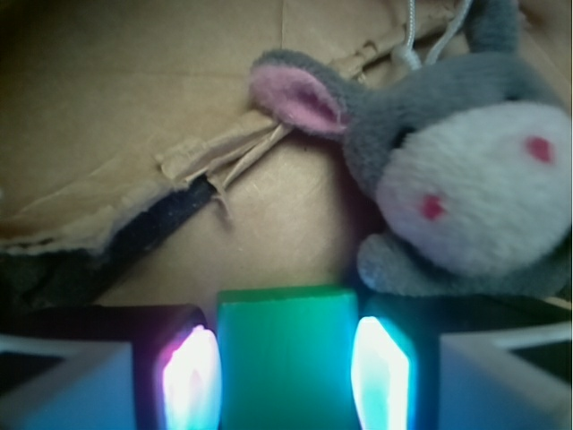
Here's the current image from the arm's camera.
Query: Please compute the straight-line distance between pixel (31,128) and pixel (349,317).
a) 8.8 cm
b) 4.8 cm
Result: a)
Query: Based on this photo, what's the distance between pixel (150,107) and pixel (265,228)?
a) 2.0 cm
b) 4.0 cm
Result: b)
Query: From where this photo was taken, how far away is pixel (31,128)?
a) 6.7 cm
b) 9.9 cm
Result: a)
Query: How far away does pixel (67,167) sit from the point where this was shot?
a) 6.5 cm
b) 10.0 cm
Result: a)
